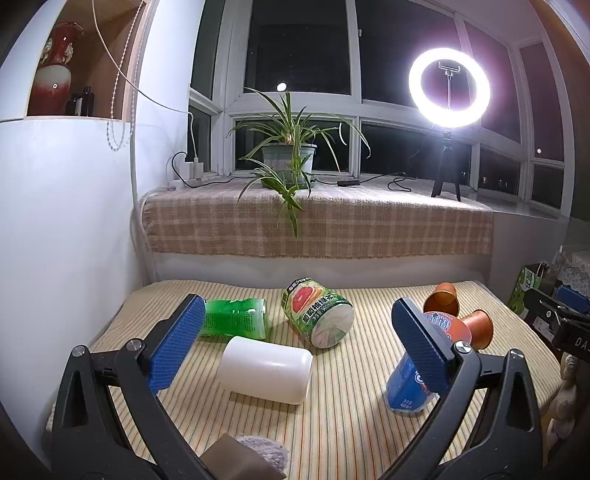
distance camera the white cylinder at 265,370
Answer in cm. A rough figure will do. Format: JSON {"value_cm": 21}
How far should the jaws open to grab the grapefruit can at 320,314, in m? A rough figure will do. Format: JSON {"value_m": 0.08}
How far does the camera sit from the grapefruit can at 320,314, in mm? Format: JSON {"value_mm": 286}
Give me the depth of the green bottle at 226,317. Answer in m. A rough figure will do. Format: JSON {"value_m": 0.31}
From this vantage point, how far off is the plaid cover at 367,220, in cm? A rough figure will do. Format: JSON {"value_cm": 47}
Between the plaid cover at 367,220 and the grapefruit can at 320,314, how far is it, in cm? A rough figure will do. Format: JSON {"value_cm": 25}
